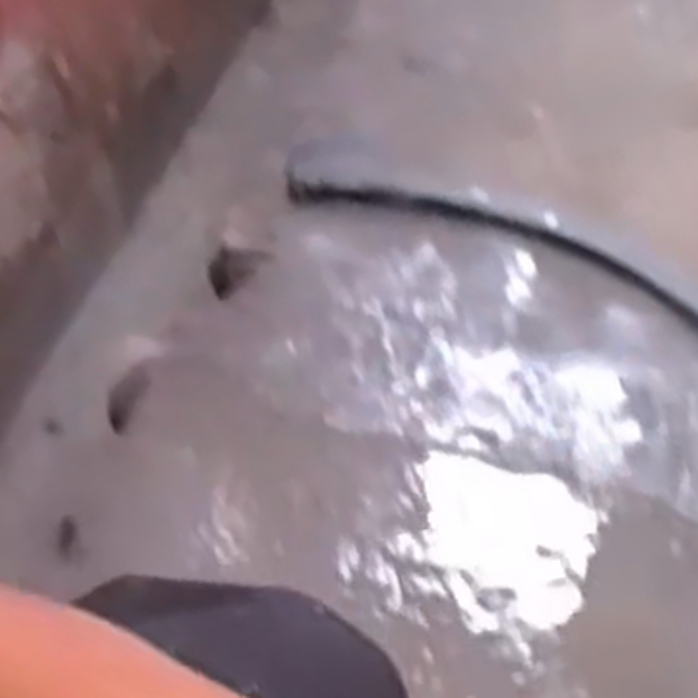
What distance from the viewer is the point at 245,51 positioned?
229.7 cm

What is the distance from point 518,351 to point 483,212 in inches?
8.02

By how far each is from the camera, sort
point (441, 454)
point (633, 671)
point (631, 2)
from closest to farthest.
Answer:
point (633, 671) → point (441, 454) → point (631, 2)

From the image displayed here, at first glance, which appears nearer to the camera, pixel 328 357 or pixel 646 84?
pixel 328 357

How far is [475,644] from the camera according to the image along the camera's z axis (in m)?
1.074

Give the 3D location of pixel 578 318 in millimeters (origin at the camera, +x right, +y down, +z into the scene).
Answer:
(222, -29, 1358)

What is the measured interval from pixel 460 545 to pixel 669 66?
0.782m

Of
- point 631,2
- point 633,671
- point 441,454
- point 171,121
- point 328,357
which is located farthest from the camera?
point 171,121

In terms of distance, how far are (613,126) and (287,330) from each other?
0.475 metres

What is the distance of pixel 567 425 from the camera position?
124.2 centimetres

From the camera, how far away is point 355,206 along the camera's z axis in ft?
4.787

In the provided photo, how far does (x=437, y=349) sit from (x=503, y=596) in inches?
11.55

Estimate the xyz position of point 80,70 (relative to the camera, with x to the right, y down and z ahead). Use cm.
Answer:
(-30.6, -31.9, 166.1)

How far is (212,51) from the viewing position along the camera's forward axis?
219.4 cm

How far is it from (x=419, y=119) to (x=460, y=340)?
370mm

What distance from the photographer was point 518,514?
114.5cm

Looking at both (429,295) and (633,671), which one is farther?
(429,295)

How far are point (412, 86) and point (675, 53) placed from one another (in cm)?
32.5

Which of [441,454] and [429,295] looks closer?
[441,454]

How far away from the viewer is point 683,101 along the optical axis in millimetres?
1607

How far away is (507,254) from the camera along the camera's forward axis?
4.623 feet

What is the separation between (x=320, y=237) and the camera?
1.455 meters

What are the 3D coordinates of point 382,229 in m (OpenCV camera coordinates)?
(0.035, -0.121, 1.442)
